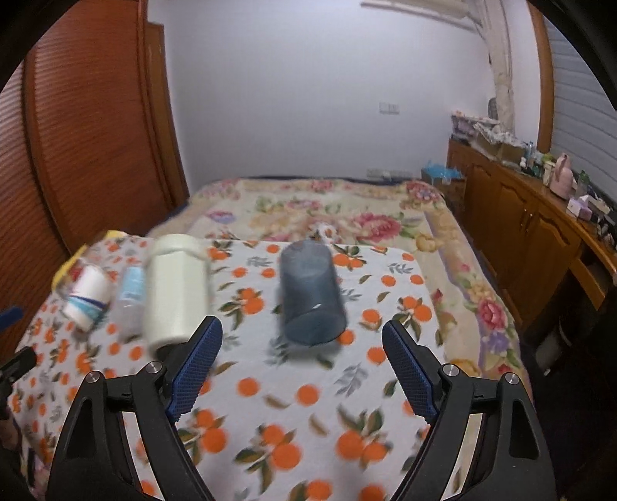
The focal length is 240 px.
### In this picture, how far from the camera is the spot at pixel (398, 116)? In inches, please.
64.3 in

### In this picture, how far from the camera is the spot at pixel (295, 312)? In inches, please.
8.1 in

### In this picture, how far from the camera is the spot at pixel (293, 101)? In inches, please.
66.3 in

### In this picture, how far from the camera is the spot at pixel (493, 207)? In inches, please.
44.1 in

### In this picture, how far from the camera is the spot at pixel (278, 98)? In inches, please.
65.7 in

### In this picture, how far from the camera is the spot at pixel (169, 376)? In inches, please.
2.6 in

